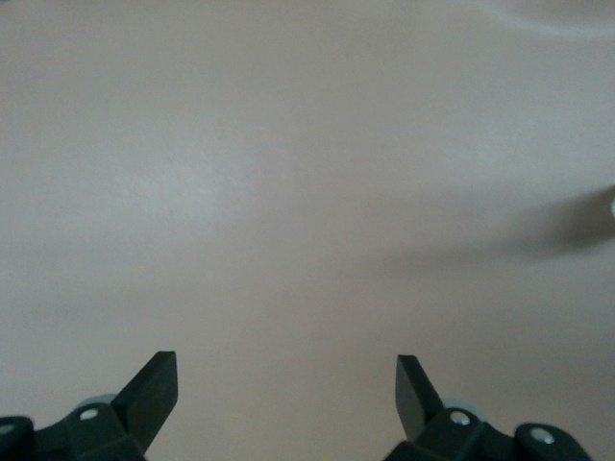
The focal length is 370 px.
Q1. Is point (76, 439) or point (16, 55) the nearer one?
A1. point (76, 439)

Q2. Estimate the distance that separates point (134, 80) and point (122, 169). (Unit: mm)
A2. 131

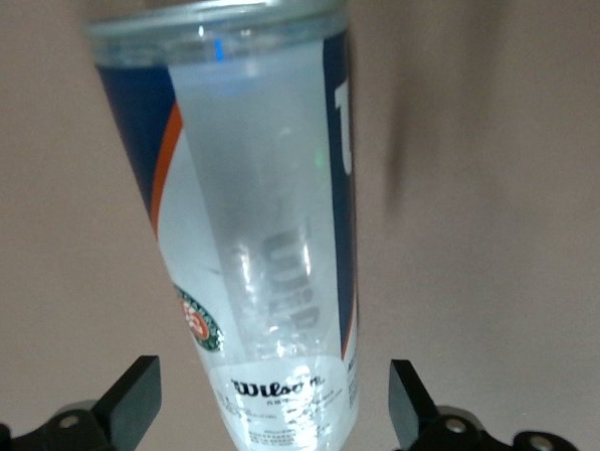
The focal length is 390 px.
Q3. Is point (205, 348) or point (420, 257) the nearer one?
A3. point (205, 348)

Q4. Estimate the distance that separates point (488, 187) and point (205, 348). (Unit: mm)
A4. 146

